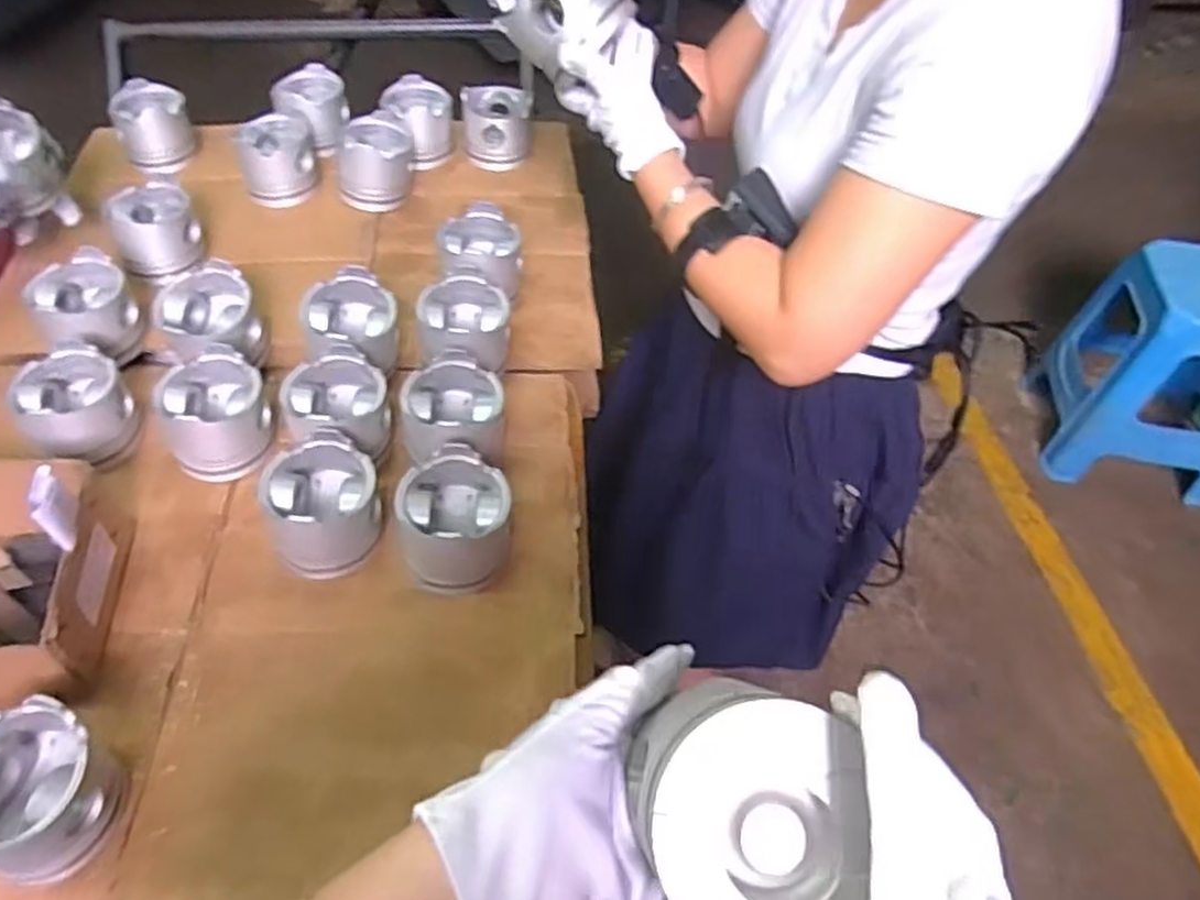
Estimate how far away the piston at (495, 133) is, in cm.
109.3
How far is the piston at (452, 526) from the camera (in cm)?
68.9
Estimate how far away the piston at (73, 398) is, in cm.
75.4
